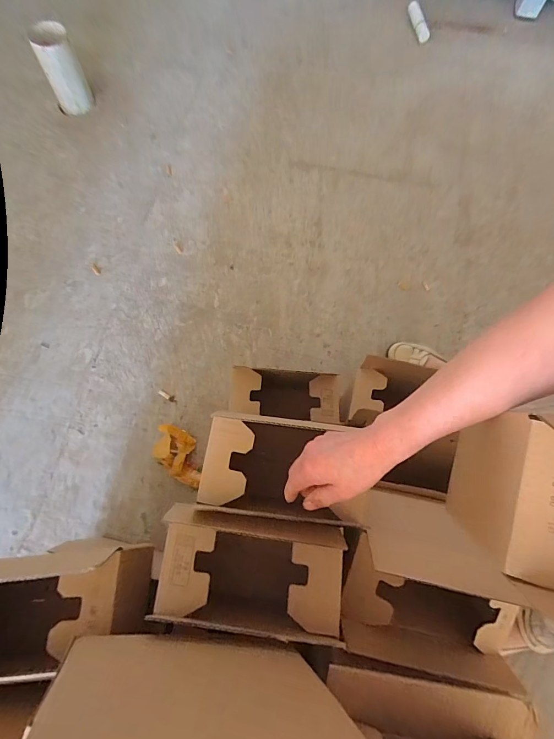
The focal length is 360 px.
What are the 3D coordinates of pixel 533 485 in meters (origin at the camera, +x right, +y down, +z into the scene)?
(0.202, 0.092, 0.286)

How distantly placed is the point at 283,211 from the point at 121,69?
0.888 meters

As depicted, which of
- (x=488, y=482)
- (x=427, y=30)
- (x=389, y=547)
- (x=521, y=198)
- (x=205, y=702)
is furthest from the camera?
(x=427, y=30)

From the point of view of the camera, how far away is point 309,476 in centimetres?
39.0

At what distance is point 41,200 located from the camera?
1153 mm

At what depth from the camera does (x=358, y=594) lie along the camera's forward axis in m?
0.488

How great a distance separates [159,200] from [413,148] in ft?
2.842

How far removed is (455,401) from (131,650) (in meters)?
0.391

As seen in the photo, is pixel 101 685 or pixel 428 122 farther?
pixel 428 122

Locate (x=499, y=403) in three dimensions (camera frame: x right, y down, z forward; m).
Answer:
(0.202, 0.031, 0.330)

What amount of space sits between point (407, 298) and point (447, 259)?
0.615 feet

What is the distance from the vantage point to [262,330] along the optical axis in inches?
40.12

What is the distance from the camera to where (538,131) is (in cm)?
128.2

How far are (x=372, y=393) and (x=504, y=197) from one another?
0.915 m

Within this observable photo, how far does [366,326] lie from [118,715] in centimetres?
91.7

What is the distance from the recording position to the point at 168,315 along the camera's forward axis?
101.1cm

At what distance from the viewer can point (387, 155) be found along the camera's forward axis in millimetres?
1214

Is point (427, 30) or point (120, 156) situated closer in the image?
point (120, 156)

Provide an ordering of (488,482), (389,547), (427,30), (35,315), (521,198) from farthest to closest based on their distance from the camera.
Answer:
(427,30)
(521,198)
(35,315)
(389,547)
(488,482)

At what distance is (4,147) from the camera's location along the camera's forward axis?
1212 mm

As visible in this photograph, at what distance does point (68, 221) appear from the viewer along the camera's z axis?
113.0 cm

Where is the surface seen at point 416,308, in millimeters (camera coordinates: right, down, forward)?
(394, -173, 1022)

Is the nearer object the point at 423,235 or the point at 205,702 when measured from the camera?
the point at 205,702
